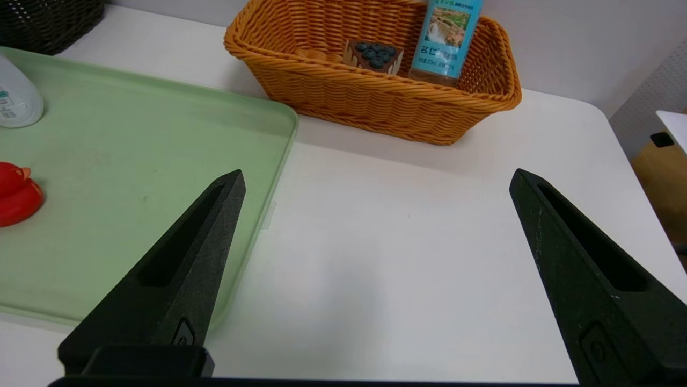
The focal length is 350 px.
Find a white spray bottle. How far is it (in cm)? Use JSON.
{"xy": [16, 99], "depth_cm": 32.0}
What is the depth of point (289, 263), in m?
0.28
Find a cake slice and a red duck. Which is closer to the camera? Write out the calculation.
Cake slice: at (373, 56), depth ~ 38.9 cm
Red duck: at (16, 194), depth ~ 26.4 cm
Comparison: 26.4 < 38.9
Closer to the camera: red duck
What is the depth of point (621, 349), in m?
0.07
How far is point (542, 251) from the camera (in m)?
0.10
